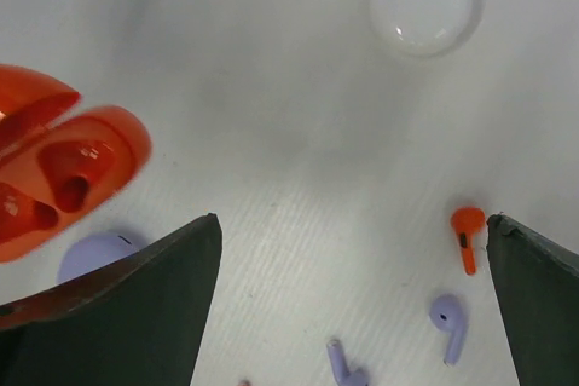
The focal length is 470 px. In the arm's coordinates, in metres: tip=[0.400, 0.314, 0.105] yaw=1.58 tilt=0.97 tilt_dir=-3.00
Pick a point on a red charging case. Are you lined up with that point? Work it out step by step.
Red charging case: pixel (40, 176)
Spot straight below the gripper: (386, 216)
Error right in the image ≈ -0.059 m
Error up in the image ≈ 0.013 m
Image right, in the arm's axes = (cos(yaw), sin(yaw)) = (cos(1.58), sin(1.58)) = (-0.009, 1.000)
Image up, in the arm's axes = (-sin(yaw), cos(yaw)) = (-1.000, -0.009)
Move = error right × image right + error up × image up = -0.059 × (-0.009, 1.000) + 0.013 × (-1.000, -0.009) = (-0.012, -0.059) m
Goal = tip + move = (0.400, 0.314) + (-0.012, -0.059) = (0.388, 0.255) m
Distance to move = √((-0.012)² + (-0.059)²) = 0.060 m
Lined up (within 0.02 m)? 0.060 ≥ 0.02, so no
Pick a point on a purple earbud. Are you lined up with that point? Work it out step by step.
Purple earbud: pixel (446, 314)
Spot straight below the gripper: (386, 216)
Error right in the image ≈ 0.030 m
Error up in the image ≈ -0.045 m
Image right, in the arm's axes = (cos(yaw), sin(yaw)) = (cos(1.58), sin(1.58)) = (-0.009, 1.000)
Image up, in the arm's axes = (-sin(yaw), cos(yaw)) = (-1.000, -0.009)
Move = error right × image right + error up × image up = 0.030 × (-0.009, 1.000) + (-0.045) × (-1.000, -0.009) = (0.045, 0.030) m
Goal = tip + move = (0.400, 0.314) + (0.045, 0.030) = (0.445, 0.344) m
Distance to move = √(0.045² + 0.030²) = 0.054 m
Lined up (within 0.02 m)? 0.054 ≥ 0.02, so no
